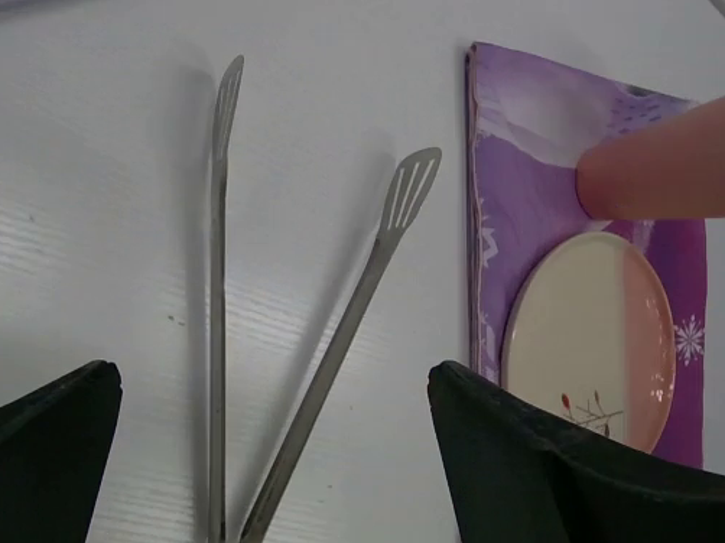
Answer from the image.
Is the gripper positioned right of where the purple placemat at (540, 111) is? No
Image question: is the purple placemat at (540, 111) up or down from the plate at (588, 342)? up
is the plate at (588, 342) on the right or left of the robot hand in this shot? right
